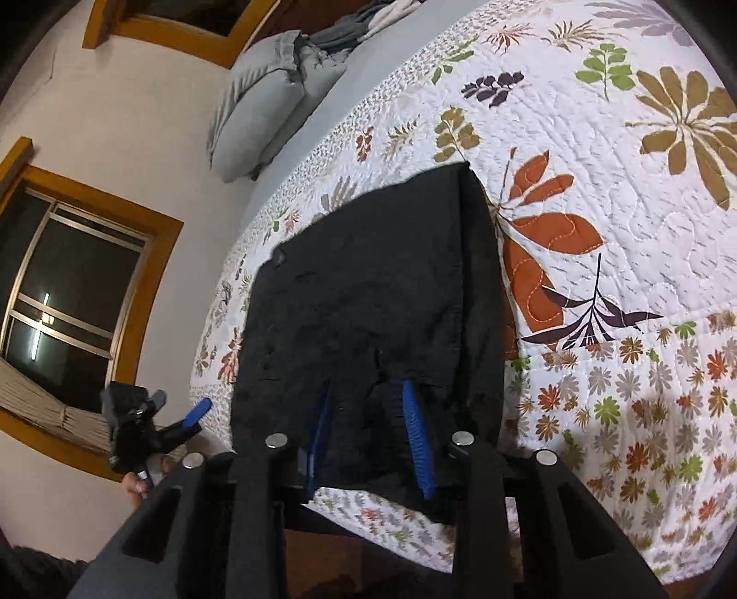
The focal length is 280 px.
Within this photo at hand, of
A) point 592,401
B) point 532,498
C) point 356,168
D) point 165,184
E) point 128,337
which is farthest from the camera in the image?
point 165,184

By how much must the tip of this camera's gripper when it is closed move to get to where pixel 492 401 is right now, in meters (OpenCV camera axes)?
(0.064, 0.009, 0.005)

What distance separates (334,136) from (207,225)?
4.933 feet

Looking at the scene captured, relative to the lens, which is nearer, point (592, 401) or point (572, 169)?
point (592, 401)

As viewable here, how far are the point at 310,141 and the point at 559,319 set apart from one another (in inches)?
36.08

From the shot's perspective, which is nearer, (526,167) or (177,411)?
(526,167)

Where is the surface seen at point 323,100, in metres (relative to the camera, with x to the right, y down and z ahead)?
(-0.189, -0.905, 0.939)

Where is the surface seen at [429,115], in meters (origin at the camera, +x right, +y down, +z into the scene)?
(0.079, -0.253, 0.291)

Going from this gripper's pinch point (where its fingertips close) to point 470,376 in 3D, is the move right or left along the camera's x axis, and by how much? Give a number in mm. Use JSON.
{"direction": "right", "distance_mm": 52}

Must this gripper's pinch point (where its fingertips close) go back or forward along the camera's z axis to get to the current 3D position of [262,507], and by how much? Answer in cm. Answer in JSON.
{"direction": "back", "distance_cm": 8.0}

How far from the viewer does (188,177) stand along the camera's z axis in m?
1.625

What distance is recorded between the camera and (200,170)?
5.583ft

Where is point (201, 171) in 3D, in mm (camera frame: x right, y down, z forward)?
(-1283, -1098, 1705)

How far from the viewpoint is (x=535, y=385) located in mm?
132

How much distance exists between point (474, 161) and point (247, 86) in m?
1.243

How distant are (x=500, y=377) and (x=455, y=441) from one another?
0.079 m

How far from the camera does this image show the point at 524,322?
0.147 meters

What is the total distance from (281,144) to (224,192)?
985 millimetres

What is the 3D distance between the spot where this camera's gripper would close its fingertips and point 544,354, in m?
0.097

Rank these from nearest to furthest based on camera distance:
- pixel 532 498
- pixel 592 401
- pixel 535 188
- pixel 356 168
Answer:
1. pixel 532 498
2. pixel 592 401
3. pixel 535 188
4. pixel 356 168

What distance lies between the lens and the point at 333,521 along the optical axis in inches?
9.61

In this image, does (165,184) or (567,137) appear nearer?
(567,137)

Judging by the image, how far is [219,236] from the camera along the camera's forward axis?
1.751 metres

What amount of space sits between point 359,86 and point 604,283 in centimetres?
83.4

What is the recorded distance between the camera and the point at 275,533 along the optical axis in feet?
0.144

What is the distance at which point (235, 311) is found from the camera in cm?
74.1

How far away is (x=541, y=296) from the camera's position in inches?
5.58
